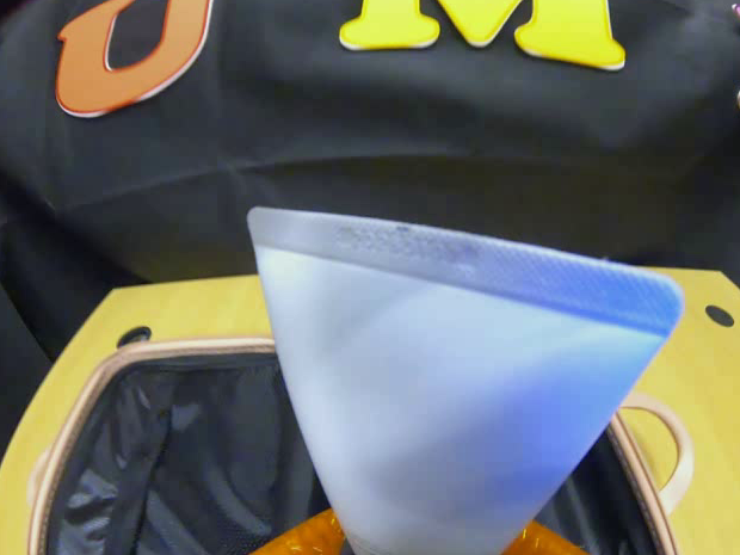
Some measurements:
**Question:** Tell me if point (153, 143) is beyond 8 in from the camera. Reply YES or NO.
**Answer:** YES

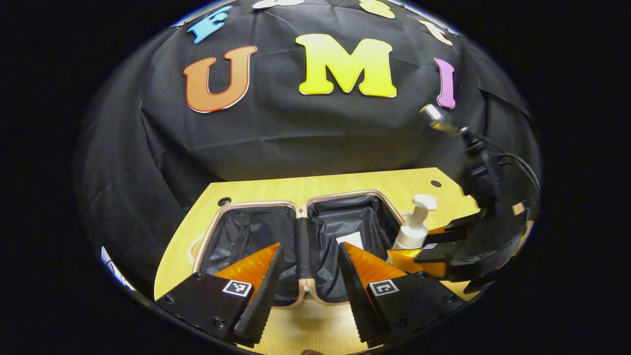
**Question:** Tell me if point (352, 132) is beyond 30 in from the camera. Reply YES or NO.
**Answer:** NO

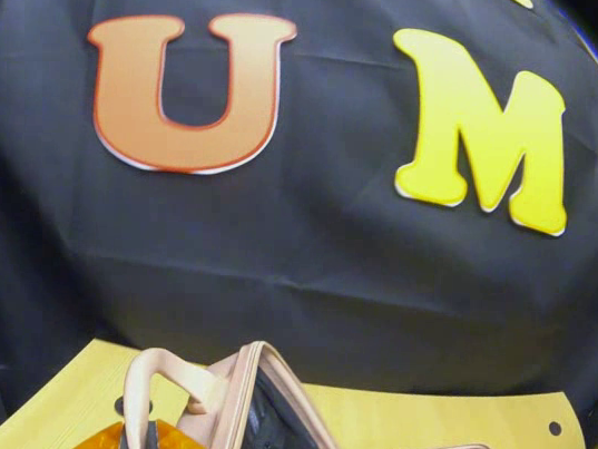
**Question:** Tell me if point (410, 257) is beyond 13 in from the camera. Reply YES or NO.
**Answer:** YES

